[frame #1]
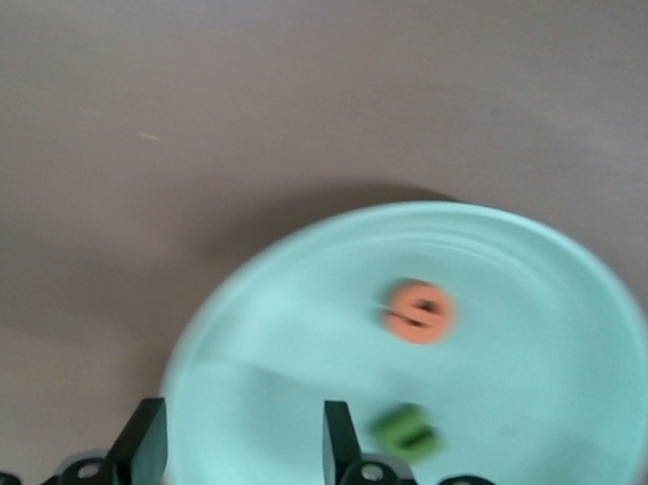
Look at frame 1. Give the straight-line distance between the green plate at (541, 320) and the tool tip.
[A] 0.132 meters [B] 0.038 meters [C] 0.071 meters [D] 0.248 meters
[A] 0.132 meters
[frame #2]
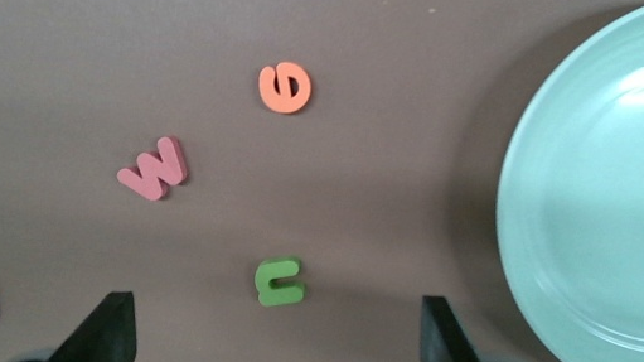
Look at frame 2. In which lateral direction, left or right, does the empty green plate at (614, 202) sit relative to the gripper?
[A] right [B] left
[A] right
